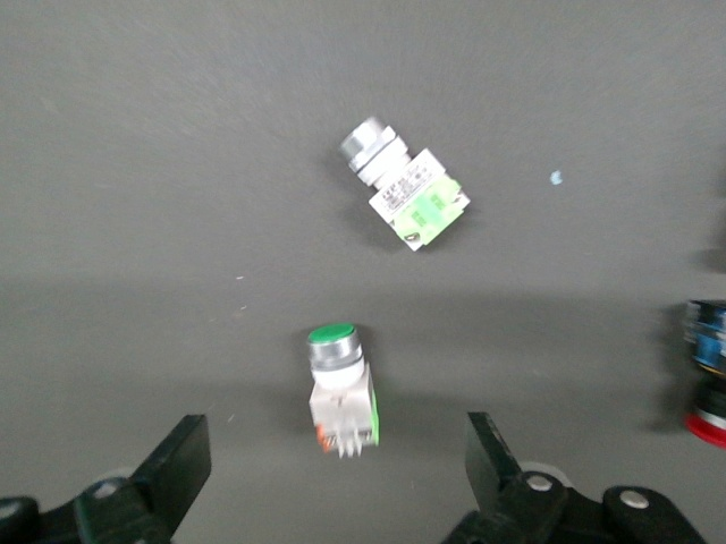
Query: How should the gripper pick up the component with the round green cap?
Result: Grip its body gently from both sides.
Query: In this image, is pixel <629, 166> over 0.57 metres away from the camera?
Result: No
Query: distance camera the spot located at <339, 387>
Report lengths in meters. Round it. Digits only.
Result: 0.23
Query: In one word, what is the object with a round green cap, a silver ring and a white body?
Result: Button
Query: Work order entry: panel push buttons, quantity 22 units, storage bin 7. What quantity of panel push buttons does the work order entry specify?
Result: The work order entry specifies 22 units.
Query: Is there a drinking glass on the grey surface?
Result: No, there is no drinking glass on the grey surface.
Query: Need depth of pixel <665, 40> from the camera. Report lengths in meters. Round it. Digits only.
Result: 0.21
Query: In this picture, how far from the camera is pixel <585, 129> (meters)? Round it. Digits only.
Result: 0.22
